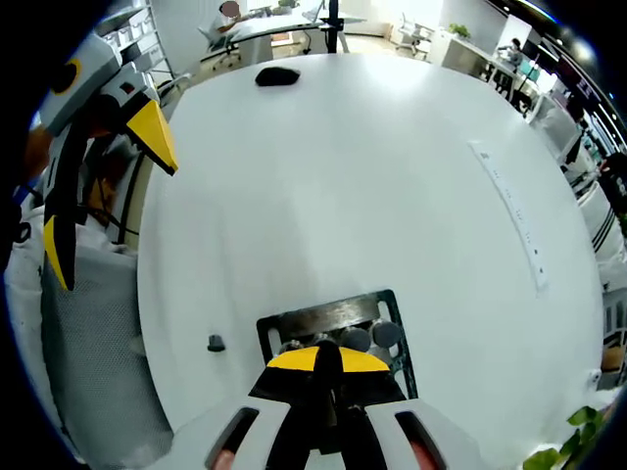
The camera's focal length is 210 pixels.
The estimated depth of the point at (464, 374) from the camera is 0.168 meters.
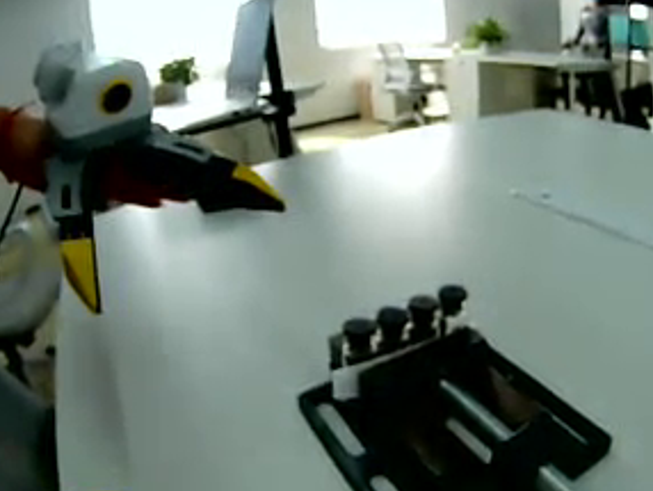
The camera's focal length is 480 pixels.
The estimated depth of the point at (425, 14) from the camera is 4.898 meters.
